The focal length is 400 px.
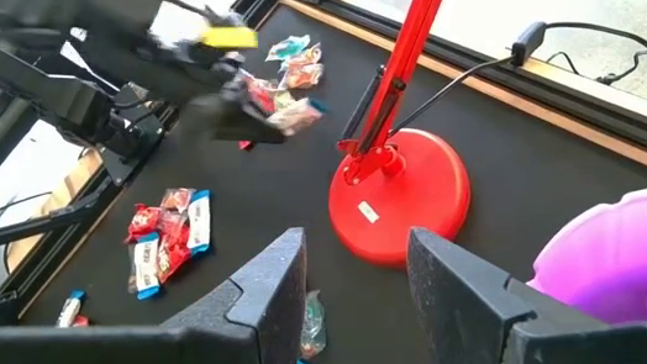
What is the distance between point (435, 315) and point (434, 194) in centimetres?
31.0

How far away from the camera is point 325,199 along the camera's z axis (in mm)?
478

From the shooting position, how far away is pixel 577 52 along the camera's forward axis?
129.7cm

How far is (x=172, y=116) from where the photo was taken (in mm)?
686

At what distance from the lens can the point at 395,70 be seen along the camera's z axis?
1.042 feet

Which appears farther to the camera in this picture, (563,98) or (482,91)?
(482,91)

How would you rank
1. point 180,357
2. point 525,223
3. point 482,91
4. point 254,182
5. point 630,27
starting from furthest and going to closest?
point 630,27, point 254,182, point 482,91, point 525,223, point 180,357

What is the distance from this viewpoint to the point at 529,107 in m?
0.40

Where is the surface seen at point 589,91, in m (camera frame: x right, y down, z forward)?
(0.243, -0.082, 0.360)

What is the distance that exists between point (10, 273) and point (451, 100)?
2.631 feet

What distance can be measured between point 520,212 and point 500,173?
4.4 cm

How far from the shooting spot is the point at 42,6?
0.29 metres

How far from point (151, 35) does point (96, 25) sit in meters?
0.05

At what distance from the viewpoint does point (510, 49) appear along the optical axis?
41.7 cm

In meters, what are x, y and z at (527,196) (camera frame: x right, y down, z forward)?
(0.189, 0.014, 0.369)

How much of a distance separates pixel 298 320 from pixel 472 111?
0.39 m

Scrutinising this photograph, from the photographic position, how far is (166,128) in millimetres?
679

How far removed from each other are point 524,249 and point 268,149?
0.34 m

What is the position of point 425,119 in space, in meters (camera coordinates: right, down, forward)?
(0.116, -0.072, 0.453)

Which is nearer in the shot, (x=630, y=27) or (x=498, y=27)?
(x=630, y=27)

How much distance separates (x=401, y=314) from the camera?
1.262 feet

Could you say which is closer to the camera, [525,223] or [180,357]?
[180,357]

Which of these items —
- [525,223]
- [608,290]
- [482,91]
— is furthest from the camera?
[482,91]
